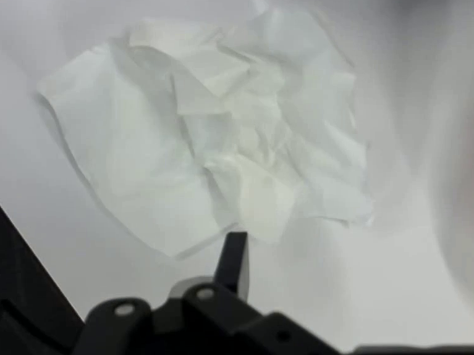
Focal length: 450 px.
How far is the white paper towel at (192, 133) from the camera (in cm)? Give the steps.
True size ~ 14.4 cm
Edges: (70, 150), (351, 112)
Size in the image = sqrt((351 - 70)**2 + (150 - 112)**2) = 284 px
Distance from the camera = focal length * true size / size in the image = 450 * 14.4 / 284 = 22.8 cm
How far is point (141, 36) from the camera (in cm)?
22.0
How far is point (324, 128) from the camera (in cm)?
23.7
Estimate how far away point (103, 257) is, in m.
0.278
